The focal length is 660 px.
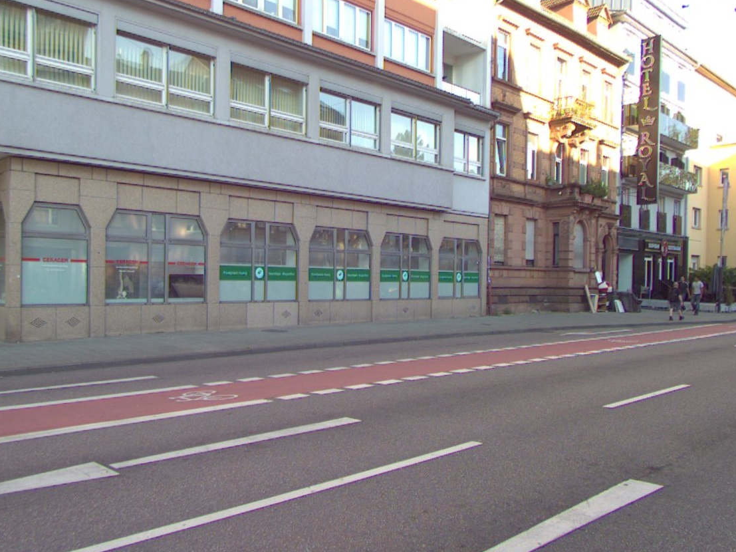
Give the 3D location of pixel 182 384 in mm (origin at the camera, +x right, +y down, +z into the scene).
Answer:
(-2797, 1583, 9679)

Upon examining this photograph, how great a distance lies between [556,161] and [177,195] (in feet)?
68.8

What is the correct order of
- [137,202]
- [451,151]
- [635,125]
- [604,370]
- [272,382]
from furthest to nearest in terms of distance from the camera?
[635,125]
[451,151]
[137,202]
[604,370]
[272,382]

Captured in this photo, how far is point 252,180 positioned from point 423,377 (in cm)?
946

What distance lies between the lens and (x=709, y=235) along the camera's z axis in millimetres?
49184

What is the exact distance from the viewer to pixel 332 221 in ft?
69.6

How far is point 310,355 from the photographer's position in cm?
1385

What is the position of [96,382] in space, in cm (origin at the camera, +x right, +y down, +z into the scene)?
(-421, 160, 978)

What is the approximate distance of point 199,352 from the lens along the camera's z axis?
44.6 feet

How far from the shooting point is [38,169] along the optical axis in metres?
14.0

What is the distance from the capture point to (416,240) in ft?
83.6

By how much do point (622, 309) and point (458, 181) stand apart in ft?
38.0

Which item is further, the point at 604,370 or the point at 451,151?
the point at 451,151

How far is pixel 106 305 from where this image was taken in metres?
15.3

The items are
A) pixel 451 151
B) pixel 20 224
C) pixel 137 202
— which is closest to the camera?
pixel 20 224

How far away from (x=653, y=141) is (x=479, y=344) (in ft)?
81.1

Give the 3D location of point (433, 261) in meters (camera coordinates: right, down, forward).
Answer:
(2.38, -0.53, 25.26)

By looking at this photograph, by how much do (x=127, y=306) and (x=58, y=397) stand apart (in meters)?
7.49

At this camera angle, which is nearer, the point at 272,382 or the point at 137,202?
the point at 272,382

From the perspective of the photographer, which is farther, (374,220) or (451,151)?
(451,151)

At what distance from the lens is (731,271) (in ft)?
148

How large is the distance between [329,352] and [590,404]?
6.85 metres

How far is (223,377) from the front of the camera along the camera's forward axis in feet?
34.8
